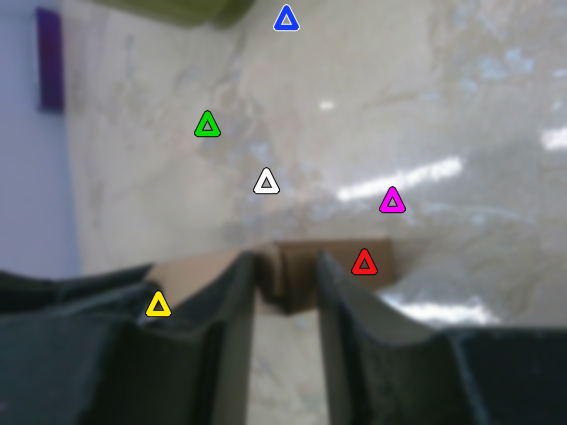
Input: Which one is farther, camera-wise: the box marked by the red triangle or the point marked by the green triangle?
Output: The point marked by the green triangle
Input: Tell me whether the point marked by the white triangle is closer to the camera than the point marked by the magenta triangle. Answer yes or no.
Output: No
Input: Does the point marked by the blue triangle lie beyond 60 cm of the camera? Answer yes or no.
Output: No
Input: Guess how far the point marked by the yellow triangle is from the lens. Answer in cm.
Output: 21.7 cm
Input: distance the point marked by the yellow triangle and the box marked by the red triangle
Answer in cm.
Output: 13.0 cm
